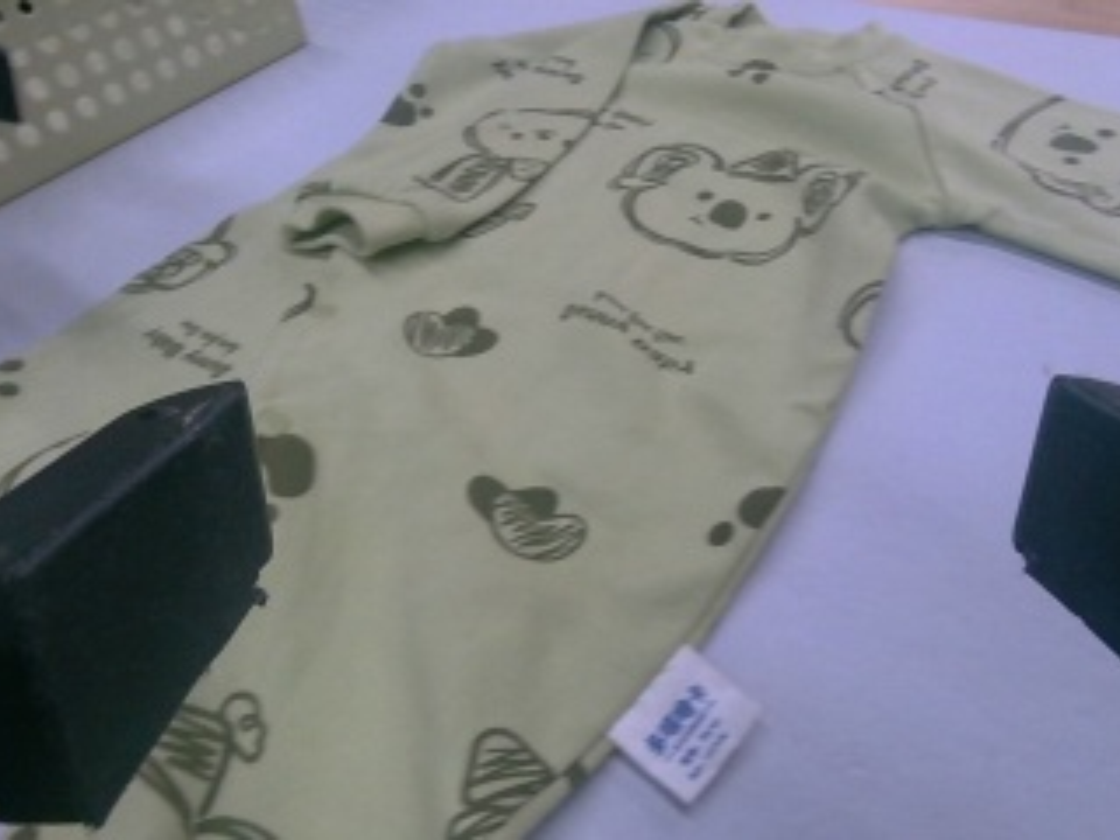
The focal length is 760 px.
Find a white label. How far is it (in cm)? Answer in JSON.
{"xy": [687, 722], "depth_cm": 15.7}
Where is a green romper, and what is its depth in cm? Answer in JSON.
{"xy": [547, 351], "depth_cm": 23.7}
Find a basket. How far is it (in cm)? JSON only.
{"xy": [92, 89], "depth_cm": 36.4}
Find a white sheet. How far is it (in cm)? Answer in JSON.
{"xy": [929, 698], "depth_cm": 15.6}
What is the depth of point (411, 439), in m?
0.211
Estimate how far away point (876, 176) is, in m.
0.273
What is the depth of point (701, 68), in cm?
33.9
